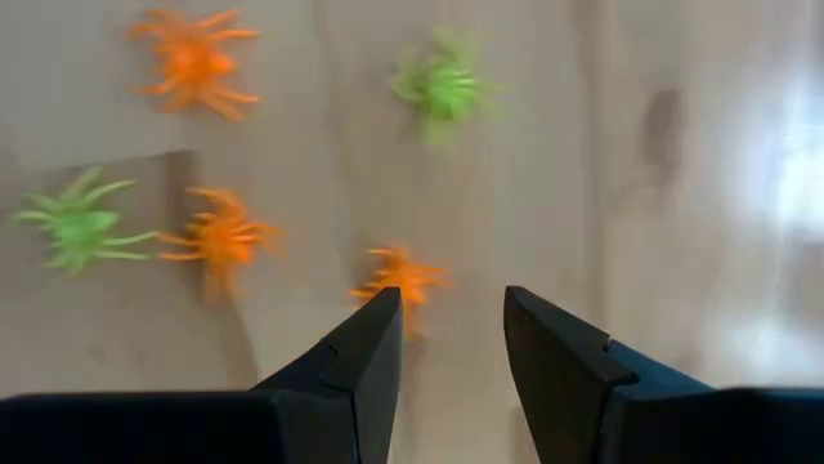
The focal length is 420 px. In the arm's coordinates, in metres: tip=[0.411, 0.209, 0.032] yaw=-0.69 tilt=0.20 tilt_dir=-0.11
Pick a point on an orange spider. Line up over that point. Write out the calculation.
Orange spider: at (402, 273)
Going straight down, the gripper lands at: (433, 259)
Gap right in the image ≈ -0.011 m
Gap up in the image ≈ -0.004 m
Image right, in the arm's axes = (cos(yaw), sin(yaw)) = (cos(-0.69), sin(-0.69)) = (0.771, -0.637)
Image up, in the arm's axes = (-sin(yaw), cos(yaw)) = (0.637, 0.771)
Move = gap right × image right + gap up × image up = -0.011 × (0.771, -0.637) + (-0.004) × (0.637, 0.771) = (-0.011, 0.004) m
Goal = tip + move = (0.411, 0.209) + (-0.011, 0.004) = (0.400, 0.213) m
Length of the move = √((-0.011)² + 0.004²) = 0.012 m
Already lined up (within 0.02 m)? 0.012 < 0.02, so yes
